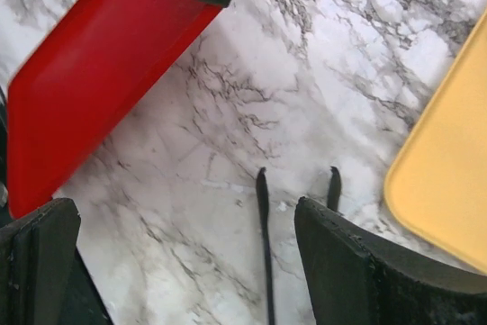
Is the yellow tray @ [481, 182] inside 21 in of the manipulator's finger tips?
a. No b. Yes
b. Yes

